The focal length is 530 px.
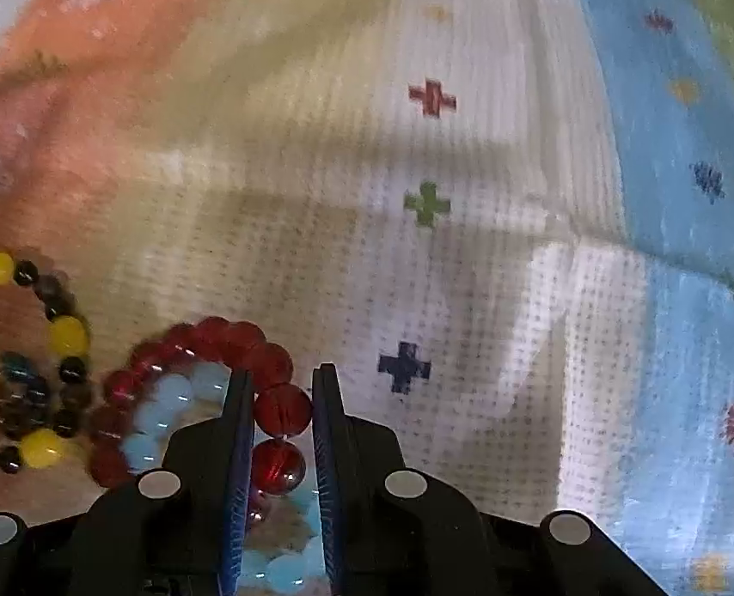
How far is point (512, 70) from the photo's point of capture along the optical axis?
0.216 meters

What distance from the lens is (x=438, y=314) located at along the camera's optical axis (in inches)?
6.61

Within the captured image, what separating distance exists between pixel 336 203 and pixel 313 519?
103mm

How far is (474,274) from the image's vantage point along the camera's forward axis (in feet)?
0.566

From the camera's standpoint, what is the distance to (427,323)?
0.167 meters

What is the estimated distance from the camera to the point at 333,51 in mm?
211

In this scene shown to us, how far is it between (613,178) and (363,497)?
6.87 inches

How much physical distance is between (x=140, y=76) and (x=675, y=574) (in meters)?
0.289

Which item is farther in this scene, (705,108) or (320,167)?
(705,108)

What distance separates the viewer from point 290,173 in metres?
0.183

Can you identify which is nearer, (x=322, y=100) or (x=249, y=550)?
(x=249, y=550)

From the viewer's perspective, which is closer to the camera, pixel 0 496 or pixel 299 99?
pixel 0 496

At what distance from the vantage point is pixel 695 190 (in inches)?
8.06

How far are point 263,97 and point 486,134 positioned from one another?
0.296 ft

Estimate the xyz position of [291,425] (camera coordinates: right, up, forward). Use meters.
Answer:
(-0.017, -0.029, 0.118)

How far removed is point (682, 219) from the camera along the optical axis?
19.6 cm

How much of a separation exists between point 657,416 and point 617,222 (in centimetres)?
7.5

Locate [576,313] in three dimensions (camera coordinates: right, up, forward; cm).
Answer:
(7.1, -0.6, 17.0)

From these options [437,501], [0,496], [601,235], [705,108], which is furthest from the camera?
[705,108]

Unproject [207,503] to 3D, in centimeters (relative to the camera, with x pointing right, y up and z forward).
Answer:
(-2.4, -3.3, 7.6)

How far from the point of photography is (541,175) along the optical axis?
0.193 m

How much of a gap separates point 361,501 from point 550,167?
15.9 cm

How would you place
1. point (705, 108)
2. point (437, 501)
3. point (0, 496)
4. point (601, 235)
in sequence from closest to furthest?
point (437, 501)
point (0, 496)
point (601, 235)
point (705, 108)
